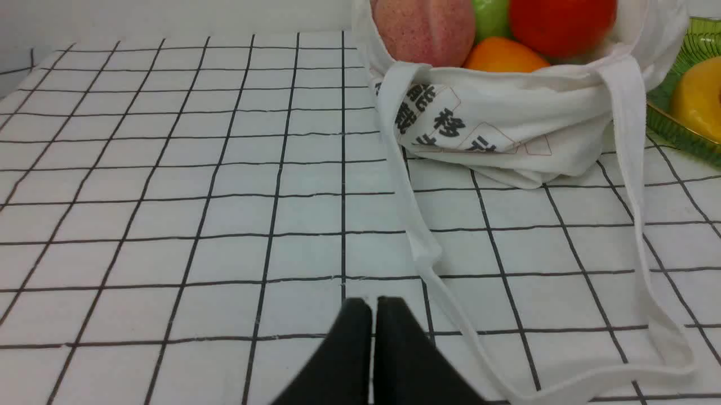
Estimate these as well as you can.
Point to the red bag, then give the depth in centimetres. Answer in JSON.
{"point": null, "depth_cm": null}
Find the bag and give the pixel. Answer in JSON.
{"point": [507, 129]}
